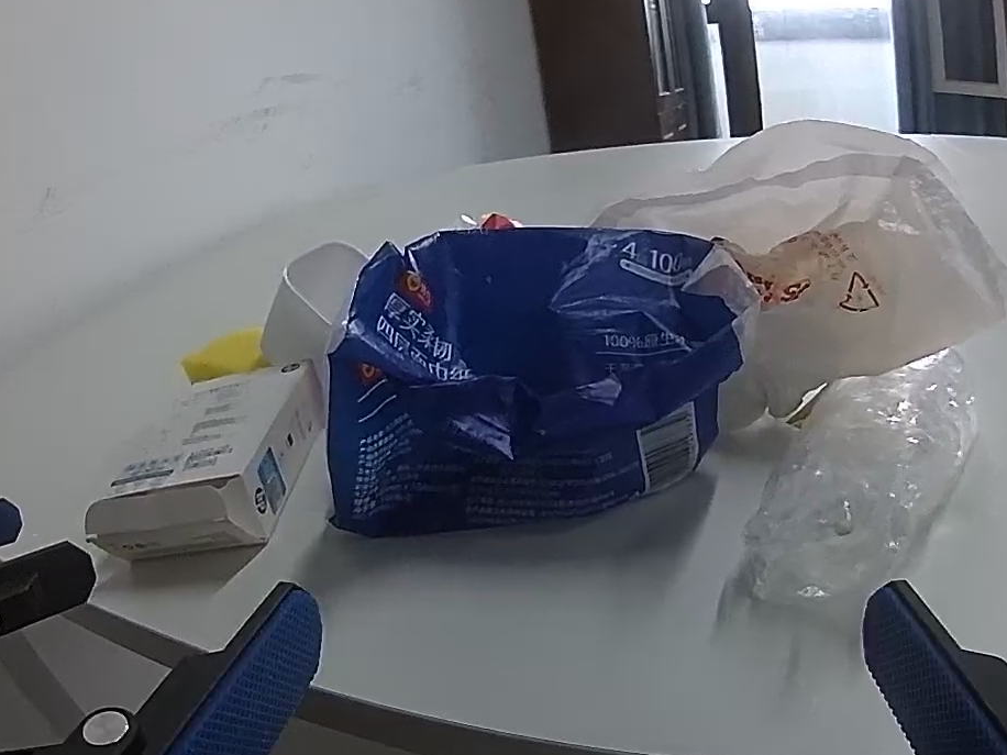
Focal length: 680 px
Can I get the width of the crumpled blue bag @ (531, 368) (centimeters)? 12.6cm.
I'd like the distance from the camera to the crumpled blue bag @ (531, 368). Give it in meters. 0.226m.
